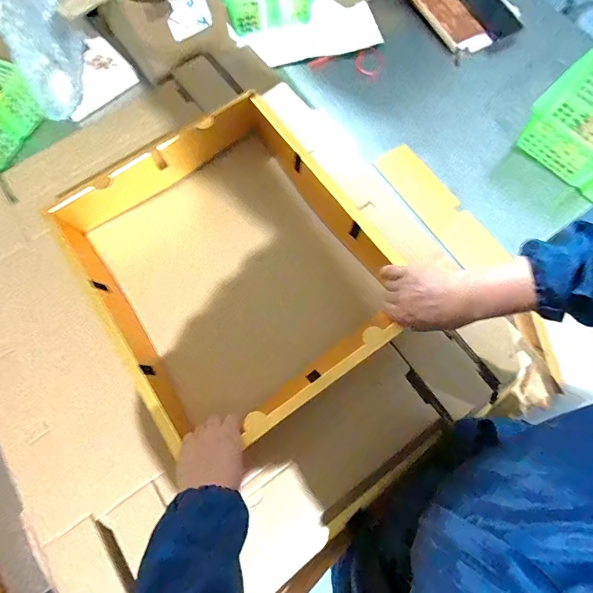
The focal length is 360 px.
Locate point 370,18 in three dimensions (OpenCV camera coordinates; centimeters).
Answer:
(17.0, -63.7, 83.6)

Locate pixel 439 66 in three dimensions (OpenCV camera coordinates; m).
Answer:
(0.319, -0.512, 0.811)

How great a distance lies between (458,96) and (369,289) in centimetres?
52.9

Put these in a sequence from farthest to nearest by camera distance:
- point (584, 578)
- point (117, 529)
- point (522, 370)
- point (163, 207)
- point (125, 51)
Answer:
point (125, 51), point (163, 207), point (522, 370), point (117, 529), point (584, 578)

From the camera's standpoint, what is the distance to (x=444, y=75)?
2.634 feet

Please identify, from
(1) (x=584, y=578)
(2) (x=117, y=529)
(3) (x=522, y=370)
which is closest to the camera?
(1) (x=584, y=578)

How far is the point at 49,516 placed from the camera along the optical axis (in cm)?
48.7

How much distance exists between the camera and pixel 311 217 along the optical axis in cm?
59.4

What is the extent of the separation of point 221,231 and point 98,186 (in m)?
0.191

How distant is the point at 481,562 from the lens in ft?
0.696

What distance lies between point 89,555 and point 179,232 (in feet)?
1.546

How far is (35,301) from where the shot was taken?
0.592m

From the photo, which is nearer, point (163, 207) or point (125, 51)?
point (163, 207)

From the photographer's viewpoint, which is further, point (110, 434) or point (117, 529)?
point (110, 434)

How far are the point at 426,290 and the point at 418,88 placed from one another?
23.60 inches

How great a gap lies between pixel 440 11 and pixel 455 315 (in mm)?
788

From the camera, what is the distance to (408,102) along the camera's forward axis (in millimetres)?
803

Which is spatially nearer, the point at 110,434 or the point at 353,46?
the point at 110,434

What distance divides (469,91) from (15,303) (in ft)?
3.143

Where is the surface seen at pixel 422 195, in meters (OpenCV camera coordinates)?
(0.254, -0.204, 0.732)

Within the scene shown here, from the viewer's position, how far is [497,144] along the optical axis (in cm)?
76.0

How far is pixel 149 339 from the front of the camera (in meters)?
0.554

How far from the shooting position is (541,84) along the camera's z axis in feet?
2.579
